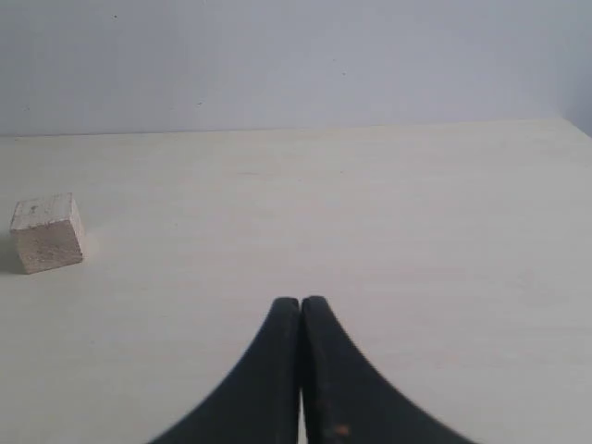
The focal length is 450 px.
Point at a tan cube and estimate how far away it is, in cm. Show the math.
Pixel: (48, 232)
Edge pixels: (38, 198), (54, 268)
Span in the image = √((54 - 38)² + (268 - 198)²) = 72 px
Real span ≈ 6.9 cm
Depth = focal length · real span / span in the image = 450 · 6.9 / 72 = 43.1 cm
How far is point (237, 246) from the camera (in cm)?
45.5
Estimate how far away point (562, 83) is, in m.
0.667
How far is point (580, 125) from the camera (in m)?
0.705
